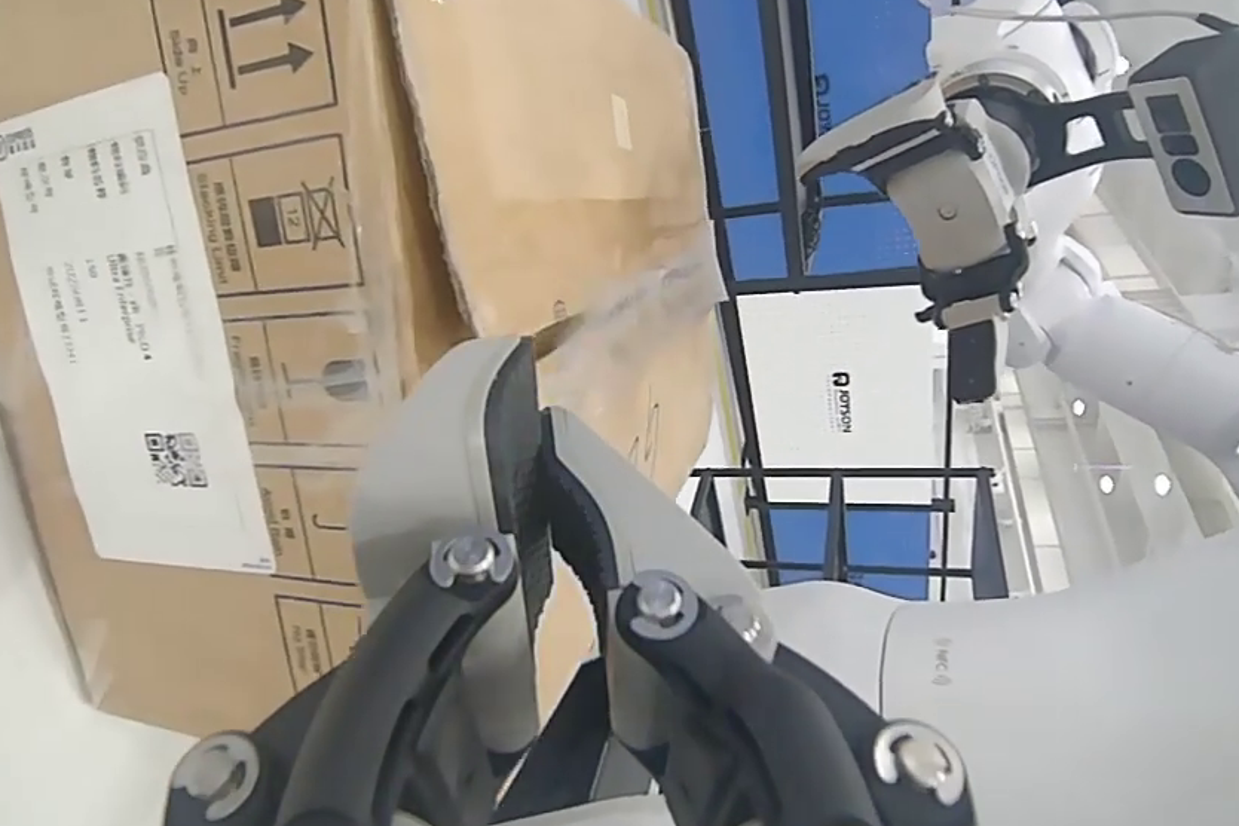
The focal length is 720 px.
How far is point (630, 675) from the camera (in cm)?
8.5
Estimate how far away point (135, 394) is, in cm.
19.2
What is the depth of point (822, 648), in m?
0.54
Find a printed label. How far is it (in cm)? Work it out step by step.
Pixel: (124, 327)
Edge pixels: (73, 100), (179, 566)
Apparent size = √((179 - 73)² + (566 - 100)²) = 478 px
True size ≈ 12.8 cm
Distance from the camera = focal length · true size / apparent size = 720 · 12.8 / 478 = 19.3 cm
